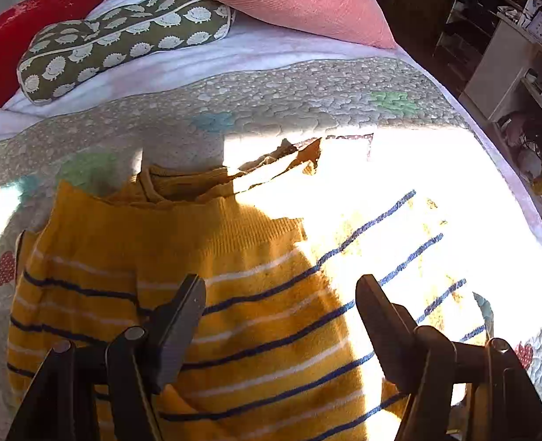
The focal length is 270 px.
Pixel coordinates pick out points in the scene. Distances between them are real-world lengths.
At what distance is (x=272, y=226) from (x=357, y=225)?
6.3 cm

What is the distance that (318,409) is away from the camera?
0.143 m

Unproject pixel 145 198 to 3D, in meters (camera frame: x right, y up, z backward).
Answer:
(-0.113, 0.019, -0.224)

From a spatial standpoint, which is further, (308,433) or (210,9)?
(210,9)

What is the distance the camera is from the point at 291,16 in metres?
0.316

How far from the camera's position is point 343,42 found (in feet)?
1.364

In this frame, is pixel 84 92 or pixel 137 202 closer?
pixel 137 202

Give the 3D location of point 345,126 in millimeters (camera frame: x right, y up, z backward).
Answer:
(86, 107, -290)

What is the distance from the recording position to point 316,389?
5.89 inches

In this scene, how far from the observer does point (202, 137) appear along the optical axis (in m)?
0.272

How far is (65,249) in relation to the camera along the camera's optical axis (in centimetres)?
16.8

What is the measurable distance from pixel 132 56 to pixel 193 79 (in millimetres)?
139

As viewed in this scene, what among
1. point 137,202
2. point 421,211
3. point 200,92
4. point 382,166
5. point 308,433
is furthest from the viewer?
point 200,92

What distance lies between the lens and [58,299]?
6.18 inches

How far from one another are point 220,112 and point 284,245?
0.617 feet

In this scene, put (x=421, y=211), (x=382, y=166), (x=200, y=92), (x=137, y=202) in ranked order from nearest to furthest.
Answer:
(x=421, y=211) → (x=137, y=202) → (x=382, y=166) → (x=200, y=92)

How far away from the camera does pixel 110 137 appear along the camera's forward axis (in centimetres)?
26.8

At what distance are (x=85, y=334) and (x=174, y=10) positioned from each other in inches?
17.96

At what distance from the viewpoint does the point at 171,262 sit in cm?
18.0

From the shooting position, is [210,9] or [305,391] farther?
[210,9]

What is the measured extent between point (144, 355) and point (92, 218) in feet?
0.516

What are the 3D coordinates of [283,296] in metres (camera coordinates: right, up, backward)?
(0.008, -0.051, -0.178)

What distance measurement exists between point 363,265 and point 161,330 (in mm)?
147
